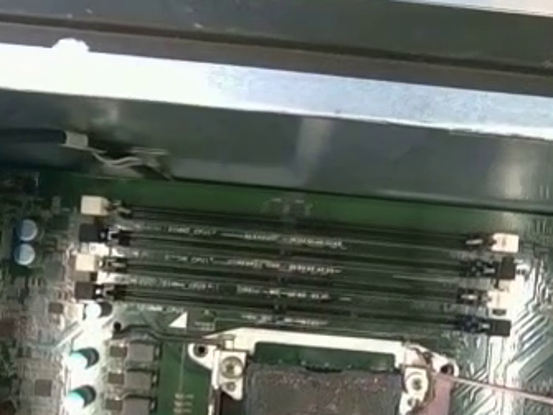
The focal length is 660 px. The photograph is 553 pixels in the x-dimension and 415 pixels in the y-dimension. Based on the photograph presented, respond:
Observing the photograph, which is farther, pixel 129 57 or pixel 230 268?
pixel 230 268

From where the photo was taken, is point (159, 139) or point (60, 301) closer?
point (159, 139)

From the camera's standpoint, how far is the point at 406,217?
0.251 m

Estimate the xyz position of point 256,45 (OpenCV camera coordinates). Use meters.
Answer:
(-0.003, -0.024, 0.104)

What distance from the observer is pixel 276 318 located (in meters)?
0.247

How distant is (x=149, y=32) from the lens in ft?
0.338

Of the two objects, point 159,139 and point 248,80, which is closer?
point 248,80

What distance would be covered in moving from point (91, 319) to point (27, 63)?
0.160 m

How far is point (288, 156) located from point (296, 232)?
0.059 meters

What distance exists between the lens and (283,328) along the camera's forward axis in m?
0.246

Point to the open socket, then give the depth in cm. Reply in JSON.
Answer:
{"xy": [312, 404], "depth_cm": 24.2}

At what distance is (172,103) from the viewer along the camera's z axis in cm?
10.3

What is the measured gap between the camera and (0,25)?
103 mm

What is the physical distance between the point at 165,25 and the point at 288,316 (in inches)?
6.35

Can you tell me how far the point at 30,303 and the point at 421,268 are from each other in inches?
5.91

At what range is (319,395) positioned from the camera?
24.2 cm

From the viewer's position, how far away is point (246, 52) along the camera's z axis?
104 mm

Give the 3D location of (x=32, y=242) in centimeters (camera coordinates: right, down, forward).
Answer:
(-9.3, 1.3, 25.0)
